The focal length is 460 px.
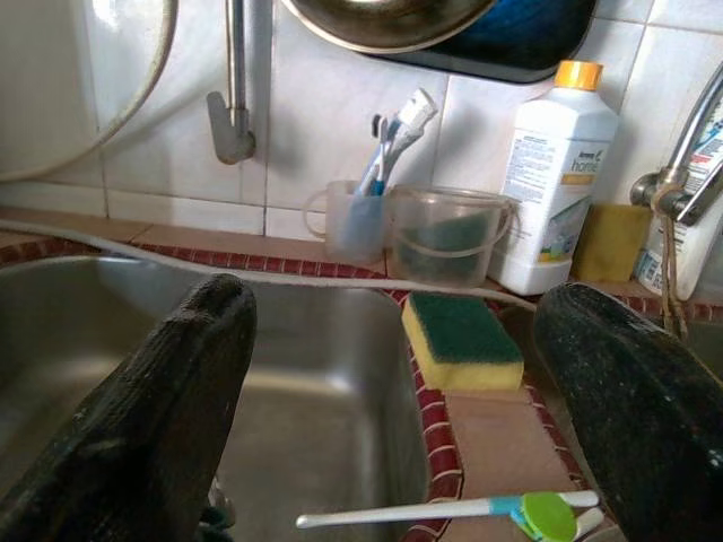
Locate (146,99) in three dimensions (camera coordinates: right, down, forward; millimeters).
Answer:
(-235, -180, 487)

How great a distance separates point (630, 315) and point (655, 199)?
493 mm

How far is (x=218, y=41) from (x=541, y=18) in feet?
1.034

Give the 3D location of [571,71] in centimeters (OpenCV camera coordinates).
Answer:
(18.8, -18.0, 41.7)

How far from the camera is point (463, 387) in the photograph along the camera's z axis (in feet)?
1.036

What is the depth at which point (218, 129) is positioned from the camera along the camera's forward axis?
43.4 centimetres

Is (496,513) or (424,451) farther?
(424,451)

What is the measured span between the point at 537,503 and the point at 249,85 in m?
0.454

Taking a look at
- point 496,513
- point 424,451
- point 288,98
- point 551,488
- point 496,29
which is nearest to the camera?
point 496,513

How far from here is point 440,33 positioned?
413 millimetres

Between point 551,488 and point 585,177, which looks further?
point 585,177

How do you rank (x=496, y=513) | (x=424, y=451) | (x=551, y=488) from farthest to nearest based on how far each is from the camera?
(x=424, y=451) → (x=551, y=488) → (x=496, y=513)

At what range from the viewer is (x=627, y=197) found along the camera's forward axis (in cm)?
52.8

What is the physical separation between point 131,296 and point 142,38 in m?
0.266

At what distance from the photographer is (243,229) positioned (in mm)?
547

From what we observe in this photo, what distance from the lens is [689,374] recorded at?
0.221 ft

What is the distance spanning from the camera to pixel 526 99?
1.598 feet

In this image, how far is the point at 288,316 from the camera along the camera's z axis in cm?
49.1

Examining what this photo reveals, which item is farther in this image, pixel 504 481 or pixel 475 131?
pixel 475 131

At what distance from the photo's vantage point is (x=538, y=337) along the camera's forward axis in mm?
102

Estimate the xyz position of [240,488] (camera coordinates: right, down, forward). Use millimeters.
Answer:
(-114, 200, 411)

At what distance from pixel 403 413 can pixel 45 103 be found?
491 millimetres

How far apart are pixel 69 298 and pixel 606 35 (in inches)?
24.06
